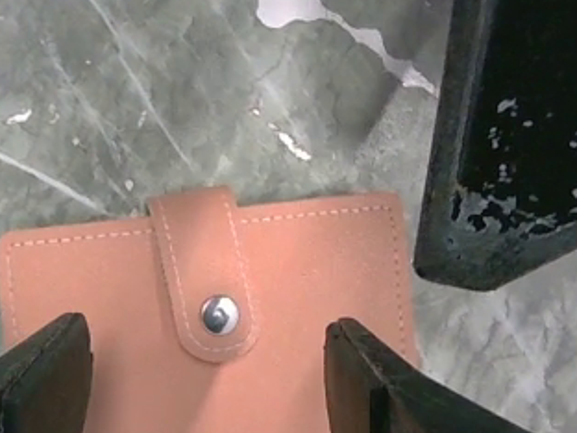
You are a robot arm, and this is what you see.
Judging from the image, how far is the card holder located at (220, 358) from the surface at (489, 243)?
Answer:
About 7.5 cm.
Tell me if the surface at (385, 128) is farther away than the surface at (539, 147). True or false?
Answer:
True.
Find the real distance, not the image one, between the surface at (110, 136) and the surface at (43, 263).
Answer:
About 4.0 cm.
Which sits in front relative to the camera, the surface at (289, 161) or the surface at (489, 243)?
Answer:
The surface at (489, 243).
